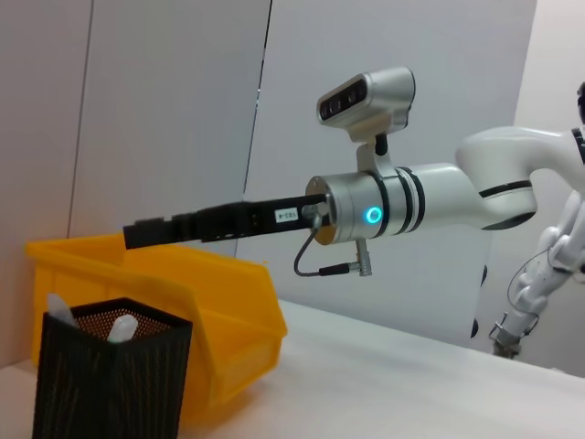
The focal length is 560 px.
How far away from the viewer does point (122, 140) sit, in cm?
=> Approximately 63 centimetres.
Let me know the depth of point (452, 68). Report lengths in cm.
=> Its depth is about 85 centimetres.
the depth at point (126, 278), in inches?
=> About 19 inches.
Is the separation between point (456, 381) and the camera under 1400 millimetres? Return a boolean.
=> True
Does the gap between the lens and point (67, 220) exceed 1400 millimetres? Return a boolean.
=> False
